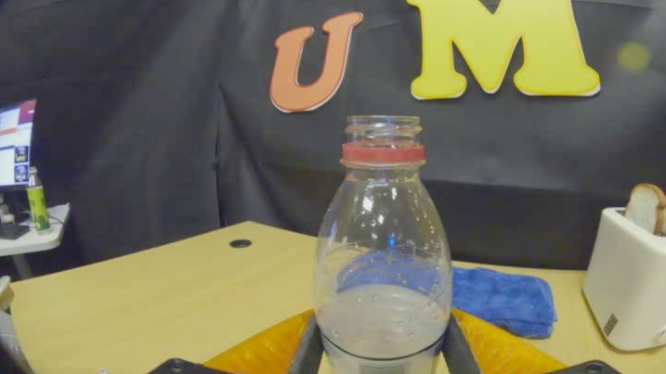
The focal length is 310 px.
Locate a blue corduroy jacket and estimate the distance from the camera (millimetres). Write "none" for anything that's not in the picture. none
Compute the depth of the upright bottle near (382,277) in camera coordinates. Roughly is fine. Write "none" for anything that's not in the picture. 98 mm
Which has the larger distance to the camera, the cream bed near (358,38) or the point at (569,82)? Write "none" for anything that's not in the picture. none
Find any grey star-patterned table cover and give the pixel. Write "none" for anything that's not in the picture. none
